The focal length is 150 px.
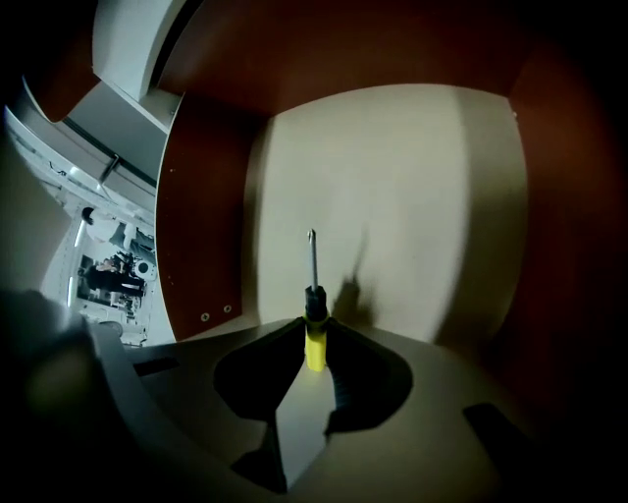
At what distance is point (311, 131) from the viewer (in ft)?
0.367

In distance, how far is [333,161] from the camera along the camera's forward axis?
0.105 metres

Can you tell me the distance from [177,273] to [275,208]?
12.1cm

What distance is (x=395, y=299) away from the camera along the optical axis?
9.0 centimetres

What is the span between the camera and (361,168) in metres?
0.095

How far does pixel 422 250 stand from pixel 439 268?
16 millimetres

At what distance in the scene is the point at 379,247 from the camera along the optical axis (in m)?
0.094

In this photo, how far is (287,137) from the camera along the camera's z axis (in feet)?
0.412

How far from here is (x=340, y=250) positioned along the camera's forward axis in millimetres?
108

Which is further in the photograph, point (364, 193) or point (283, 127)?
point (283, 127)

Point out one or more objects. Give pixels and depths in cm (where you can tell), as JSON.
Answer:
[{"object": "screwdriver", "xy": [313, 296]}, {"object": "open drawer", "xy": [412, 187], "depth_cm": 7.9}]

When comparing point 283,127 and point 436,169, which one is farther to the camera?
point 283,127

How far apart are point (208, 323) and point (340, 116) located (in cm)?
26.3

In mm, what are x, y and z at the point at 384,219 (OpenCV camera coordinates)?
(45, -19, 90)

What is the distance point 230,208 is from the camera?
15.5 centimetres

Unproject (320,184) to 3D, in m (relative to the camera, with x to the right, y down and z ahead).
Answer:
(0.004, -0.052, 0.112)

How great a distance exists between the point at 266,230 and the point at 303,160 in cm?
7.6
